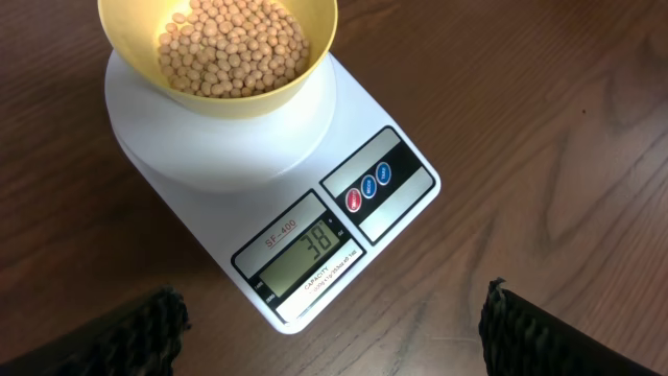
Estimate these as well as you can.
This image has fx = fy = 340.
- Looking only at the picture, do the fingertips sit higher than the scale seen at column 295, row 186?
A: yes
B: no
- B
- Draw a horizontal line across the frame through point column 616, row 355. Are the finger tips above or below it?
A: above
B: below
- A
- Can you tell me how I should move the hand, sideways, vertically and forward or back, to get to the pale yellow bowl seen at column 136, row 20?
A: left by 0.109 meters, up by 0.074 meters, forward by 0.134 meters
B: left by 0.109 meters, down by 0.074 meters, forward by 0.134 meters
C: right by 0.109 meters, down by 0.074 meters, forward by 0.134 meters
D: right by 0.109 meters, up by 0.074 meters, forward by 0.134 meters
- A
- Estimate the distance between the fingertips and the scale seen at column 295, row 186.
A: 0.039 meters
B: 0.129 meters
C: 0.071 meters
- B
